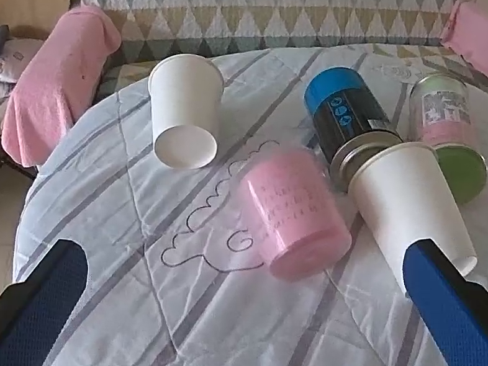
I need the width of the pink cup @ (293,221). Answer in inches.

2.2 inches

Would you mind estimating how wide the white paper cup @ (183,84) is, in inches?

2.2 inches

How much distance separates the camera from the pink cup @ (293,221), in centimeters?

21.0 centimeters

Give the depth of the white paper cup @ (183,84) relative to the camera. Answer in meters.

0.319 meters

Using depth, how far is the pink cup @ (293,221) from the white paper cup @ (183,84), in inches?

6.4 inches

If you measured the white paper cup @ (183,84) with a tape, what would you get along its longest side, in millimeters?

102 millimeters

